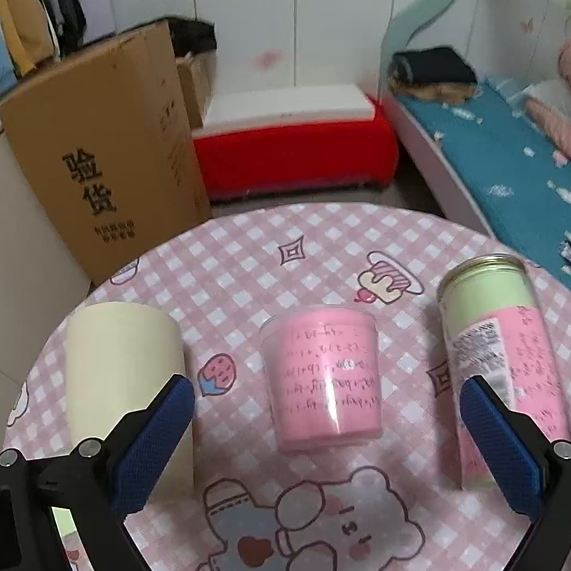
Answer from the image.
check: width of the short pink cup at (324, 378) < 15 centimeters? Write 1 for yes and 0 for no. 1
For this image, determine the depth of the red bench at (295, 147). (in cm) 115.7 centimeters
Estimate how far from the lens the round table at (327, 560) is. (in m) 0.144 meters
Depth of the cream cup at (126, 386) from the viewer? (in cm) 13.7 centimeters
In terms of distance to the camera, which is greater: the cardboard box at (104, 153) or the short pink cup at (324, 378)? The cardboard box
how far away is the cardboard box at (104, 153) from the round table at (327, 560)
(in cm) 90.5 centimeters
